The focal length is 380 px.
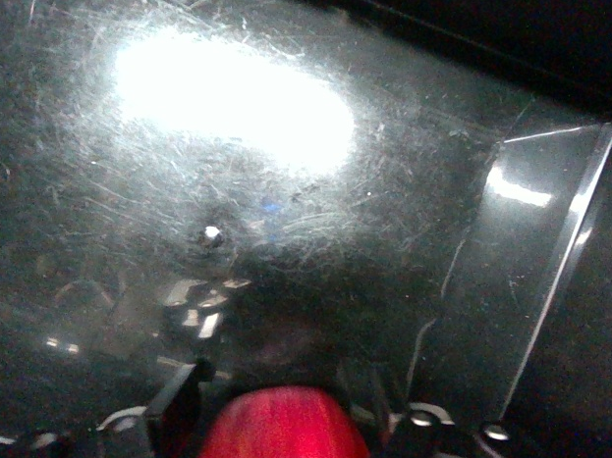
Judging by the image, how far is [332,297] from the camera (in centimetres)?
16.1

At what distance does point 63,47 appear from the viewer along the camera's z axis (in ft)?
0.479

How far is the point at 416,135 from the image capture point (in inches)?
6.14

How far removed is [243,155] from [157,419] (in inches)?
3.81

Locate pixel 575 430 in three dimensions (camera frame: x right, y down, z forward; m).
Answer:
(0.102, 0.077, 0.141)

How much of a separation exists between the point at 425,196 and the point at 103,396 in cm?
16.0

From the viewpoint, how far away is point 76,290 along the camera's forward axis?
0.512ft

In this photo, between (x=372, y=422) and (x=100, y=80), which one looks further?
(x=372, y=422)

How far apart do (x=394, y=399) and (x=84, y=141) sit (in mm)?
148

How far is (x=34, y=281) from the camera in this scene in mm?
154

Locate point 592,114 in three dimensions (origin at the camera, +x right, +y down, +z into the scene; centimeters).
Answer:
(12.0, -4.8, 15.7)

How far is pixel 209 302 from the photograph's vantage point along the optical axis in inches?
6.25

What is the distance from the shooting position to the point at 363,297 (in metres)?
0.161

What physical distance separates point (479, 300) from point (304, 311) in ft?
0.252

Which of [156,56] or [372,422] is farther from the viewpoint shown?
[372,422]

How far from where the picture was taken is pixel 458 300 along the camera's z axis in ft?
0.537

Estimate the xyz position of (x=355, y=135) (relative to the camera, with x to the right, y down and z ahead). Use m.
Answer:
(0.020, -0.037, 0.154)

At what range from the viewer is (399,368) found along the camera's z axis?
0.165 meters

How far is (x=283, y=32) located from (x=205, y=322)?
4.76 inches

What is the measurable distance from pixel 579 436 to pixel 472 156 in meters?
0.115
